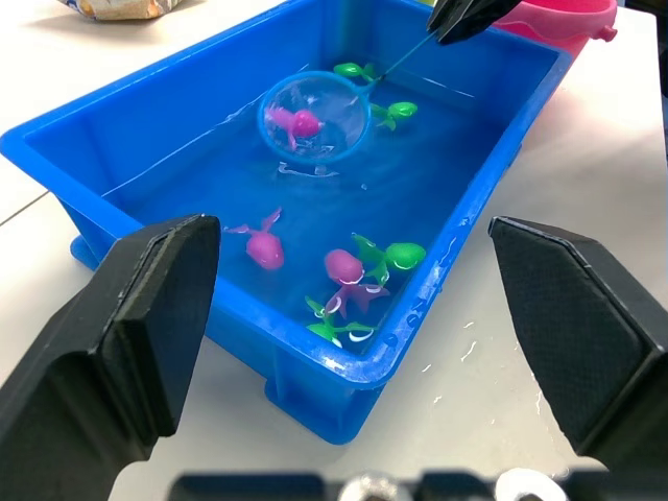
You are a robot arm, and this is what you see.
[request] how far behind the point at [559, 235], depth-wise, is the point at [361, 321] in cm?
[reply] 13.0 centimetres
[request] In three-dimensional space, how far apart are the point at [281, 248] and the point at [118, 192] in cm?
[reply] 9.3 centimetres
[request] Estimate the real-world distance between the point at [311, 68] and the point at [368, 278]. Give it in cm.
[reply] 19.9 centimetres
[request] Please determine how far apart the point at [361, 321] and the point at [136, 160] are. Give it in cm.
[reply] 15.0 centimetres
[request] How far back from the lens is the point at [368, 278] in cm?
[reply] 22.1 centimetres
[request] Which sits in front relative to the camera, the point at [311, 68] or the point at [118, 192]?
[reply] the point at [118, 192]
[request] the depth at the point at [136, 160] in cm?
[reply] 22.4 centimetres
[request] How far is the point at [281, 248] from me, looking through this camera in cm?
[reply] 22.5 centimetres
